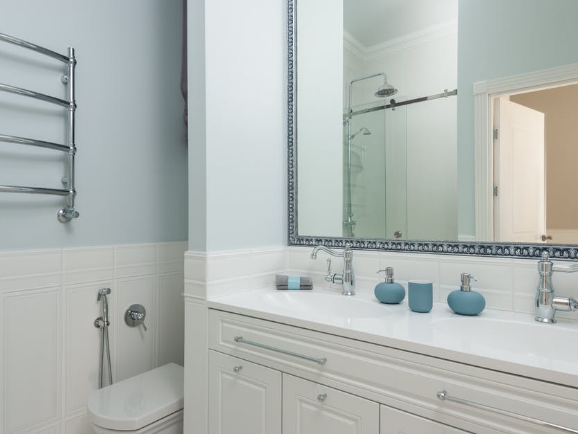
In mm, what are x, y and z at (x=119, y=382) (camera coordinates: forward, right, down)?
(1593, -712, 695)

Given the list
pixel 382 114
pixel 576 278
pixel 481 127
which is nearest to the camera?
pixel 576 278

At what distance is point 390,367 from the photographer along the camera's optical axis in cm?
88

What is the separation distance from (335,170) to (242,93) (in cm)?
50

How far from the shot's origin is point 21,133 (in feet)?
4.72

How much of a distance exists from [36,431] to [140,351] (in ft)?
1.53

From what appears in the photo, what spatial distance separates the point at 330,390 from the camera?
985 millimetres

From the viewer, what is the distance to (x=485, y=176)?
1226 mm

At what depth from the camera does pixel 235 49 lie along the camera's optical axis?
4.81 ft

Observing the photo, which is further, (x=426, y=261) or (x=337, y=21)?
(x=337, y=21)

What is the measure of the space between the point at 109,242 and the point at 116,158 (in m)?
0.38

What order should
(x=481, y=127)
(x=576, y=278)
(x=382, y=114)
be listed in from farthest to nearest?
(x=382, y=114)
(x=481, y=127)
(x=576, y=278)

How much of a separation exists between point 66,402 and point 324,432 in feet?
3.79

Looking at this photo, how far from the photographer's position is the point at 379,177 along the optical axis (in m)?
1.50

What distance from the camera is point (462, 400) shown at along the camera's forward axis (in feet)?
2.51

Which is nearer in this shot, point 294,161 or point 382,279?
point 382,279

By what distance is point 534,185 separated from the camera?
113 centimetres

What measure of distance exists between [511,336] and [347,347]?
1.50 ft

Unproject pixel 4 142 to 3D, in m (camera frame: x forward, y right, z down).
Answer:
(1.40, -1.04, -0.27)

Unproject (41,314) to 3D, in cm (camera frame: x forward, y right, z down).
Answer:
(148, -96, 38)

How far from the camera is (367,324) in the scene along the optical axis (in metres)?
1.00

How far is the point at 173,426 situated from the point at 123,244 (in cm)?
80

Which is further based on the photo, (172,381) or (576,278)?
(172,381)
